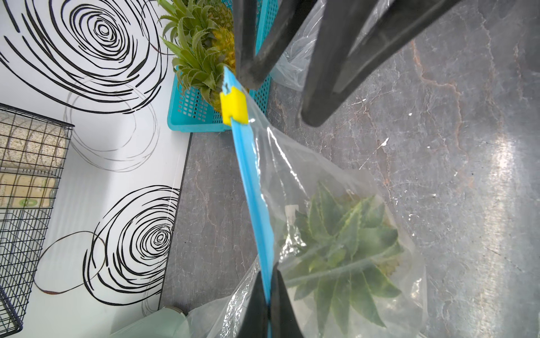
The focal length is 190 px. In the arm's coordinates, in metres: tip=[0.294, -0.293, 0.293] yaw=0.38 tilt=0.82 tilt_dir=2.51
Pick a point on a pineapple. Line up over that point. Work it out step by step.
Pineapple: pixel (201, 35)
Where the gripper would land: (347, 230)
Error right in the picture: about -0.167 m
Error up in the picture: about 0.290 m
Picture right, in the arm's axes = (cos(yaw), sin(yaw)) = (cos(0.38), sin(0.38)) = (0.929, 0.371)
Picture up, in the arm's axes = (-sin(yaw), cos(yaw)) = (-0.371, 0.929)
Move = error right * picture right + error up * picture up = -0.167 * (0.929, 0.371) + 0.290 * (-0.371, 0.929) = (-0.263, 0.207) m
Goal = tip + move = (0.294, -0.293) + (-0.263, 0.207) = (0.031, -0.086) m
Length of the move = sqrt((-0.263)^2 + 0.207^2) = 0.335 m
Lined up before the move (within 0.02 m)? 0.335 >= 0.02, so no
